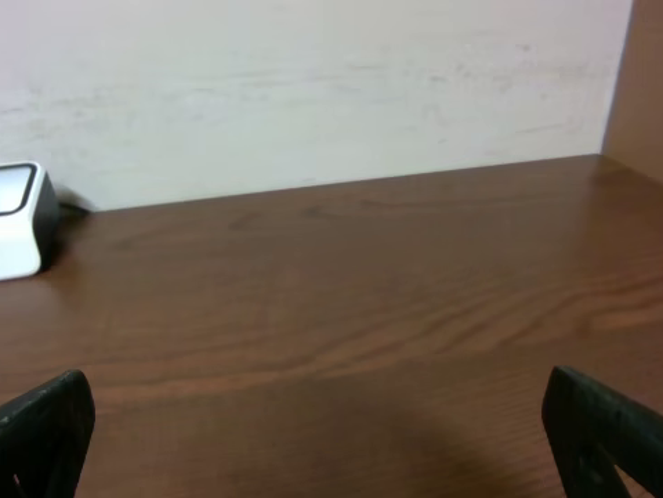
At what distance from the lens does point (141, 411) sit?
0.297 m

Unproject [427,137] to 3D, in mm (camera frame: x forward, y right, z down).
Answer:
(609, 129, -150)

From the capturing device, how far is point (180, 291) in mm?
414

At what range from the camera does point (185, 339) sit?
35.7cm

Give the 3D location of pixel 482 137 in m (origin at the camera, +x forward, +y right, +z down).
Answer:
(0.624, 0.207, -0.153)

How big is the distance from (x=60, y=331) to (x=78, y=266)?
11.0cm

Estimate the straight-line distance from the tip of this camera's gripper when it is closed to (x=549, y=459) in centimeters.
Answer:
22.4

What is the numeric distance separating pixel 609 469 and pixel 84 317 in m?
0.404

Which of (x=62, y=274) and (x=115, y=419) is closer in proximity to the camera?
(x=115, y=419)

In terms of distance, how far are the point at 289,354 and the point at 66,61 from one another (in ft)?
1.371

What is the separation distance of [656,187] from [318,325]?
1.565 feet

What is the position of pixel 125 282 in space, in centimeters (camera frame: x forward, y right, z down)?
(42.9, -20.2, 3.3)

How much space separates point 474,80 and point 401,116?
0.340 feet

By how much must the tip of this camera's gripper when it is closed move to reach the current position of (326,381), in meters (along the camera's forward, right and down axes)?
(0.220, 0.001, 0.058)

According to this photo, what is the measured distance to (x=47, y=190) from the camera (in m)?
0.484

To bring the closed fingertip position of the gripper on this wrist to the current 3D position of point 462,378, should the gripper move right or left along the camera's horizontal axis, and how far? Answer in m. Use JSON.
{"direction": "right", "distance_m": 0.094}

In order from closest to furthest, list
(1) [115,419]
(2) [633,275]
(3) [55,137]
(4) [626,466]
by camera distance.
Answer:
(4) [626,466] < (1) [115,419] < (2) [633,275] < (3) [55,137]

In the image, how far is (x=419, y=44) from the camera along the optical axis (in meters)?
0.549

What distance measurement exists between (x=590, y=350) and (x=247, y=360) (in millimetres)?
251

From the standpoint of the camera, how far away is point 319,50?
530 mm

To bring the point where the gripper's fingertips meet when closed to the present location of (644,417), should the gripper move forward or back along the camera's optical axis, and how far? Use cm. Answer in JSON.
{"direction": "back", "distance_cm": 2.1}

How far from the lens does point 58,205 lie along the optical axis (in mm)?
532

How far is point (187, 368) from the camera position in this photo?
0.330 meters

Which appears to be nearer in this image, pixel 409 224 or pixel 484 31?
pixel 409 224

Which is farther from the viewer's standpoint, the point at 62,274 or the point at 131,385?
the point at 62,274

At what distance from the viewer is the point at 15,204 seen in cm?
44.2

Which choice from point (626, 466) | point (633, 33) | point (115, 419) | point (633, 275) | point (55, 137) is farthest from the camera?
point (633, 33)
